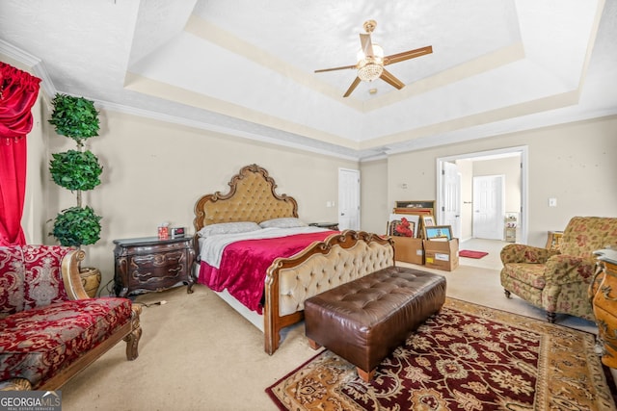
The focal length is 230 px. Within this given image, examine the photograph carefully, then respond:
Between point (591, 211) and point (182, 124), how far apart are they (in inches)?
261

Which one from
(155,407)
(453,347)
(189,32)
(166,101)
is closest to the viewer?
(155,407)

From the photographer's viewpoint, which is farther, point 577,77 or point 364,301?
point 577,77

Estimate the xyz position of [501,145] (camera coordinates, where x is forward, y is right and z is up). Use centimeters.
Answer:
(441, 370, 114)

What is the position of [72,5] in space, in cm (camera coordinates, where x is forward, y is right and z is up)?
(167, -171, 145)

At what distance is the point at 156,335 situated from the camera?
226cm

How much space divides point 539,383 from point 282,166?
4671 millimetres

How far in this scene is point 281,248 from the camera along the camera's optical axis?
239 cm

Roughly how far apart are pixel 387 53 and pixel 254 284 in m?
3.46

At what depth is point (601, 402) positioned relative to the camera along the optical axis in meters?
1.44

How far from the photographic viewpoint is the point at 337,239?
251 cm

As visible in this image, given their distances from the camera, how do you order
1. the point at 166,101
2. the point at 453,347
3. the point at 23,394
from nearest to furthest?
the point at 23,394, the point at 453,347, the point at 166,101

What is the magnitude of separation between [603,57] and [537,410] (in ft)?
10.2

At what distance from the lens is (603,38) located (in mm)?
1939

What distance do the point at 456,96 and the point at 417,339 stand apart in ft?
13.2

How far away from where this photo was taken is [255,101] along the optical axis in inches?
153

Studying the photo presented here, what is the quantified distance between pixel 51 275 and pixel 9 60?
2031mm

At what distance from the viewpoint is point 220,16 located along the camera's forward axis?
2641mm

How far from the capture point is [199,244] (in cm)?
372

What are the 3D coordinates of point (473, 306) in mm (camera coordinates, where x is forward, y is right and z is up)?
(2814, 2019, -1236)

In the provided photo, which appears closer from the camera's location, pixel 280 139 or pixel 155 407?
pixel 155 407

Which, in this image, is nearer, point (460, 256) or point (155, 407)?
point (155, 407)

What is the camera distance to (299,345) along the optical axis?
6.91 feet
